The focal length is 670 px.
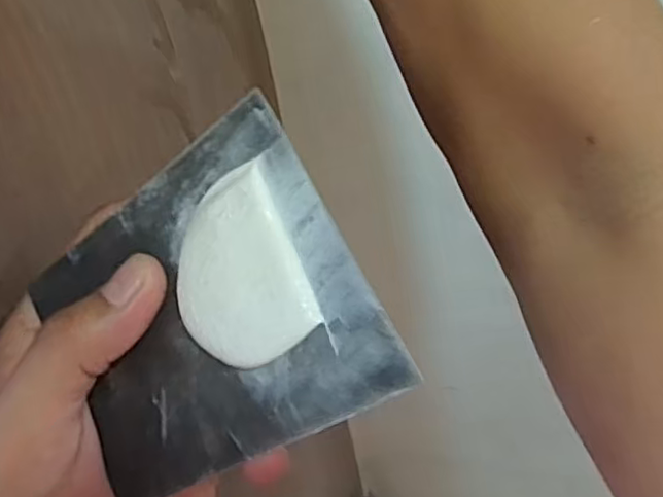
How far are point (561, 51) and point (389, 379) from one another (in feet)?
0.37

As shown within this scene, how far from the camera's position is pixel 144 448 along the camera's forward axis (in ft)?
0.67

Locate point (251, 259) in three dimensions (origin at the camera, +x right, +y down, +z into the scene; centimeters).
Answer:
(-2.3, 0.3, 19.6)

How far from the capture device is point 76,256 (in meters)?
0.22

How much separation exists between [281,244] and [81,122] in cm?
12.6

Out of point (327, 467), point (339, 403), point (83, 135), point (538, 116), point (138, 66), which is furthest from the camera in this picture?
point (327, 467)

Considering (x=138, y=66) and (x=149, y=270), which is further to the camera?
(x=138, y=66)

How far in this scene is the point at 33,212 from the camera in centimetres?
25.1

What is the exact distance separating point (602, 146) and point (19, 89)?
0.652 feet

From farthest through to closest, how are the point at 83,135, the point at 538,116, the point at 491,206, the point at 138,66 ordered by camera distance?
1. the point at 138,66
2. the point at 83,135
3. the point at 491,206
4. the point at 538,116

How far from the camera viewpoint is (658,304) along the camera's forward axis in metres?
0.19

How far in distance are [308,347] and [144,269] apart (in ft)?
0.18

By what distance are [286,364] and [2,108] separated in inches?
5.28

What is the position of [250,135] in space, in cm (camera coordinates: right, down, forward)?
(-2.4, -3.4, 20.4)

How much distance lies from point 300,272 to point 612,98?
10.9cm

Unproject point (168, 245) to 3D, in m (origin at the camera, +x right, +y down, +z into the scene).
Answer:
(-0.050, -0.001, 0.210)

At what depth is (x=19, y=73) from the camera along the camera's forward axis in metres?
0.24

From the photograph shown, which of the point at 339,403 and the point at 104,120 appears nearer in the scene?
the point at 339,403

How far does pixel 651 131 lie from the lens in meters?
0.20

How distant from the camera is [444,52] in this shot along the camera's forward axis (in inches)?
8.99

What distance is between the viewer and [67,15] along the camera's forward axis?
0.26 meters

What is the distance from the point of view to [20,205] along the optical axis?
0.802 ft

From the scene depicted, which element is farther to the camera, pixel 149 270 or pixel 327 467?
pixel 327 467
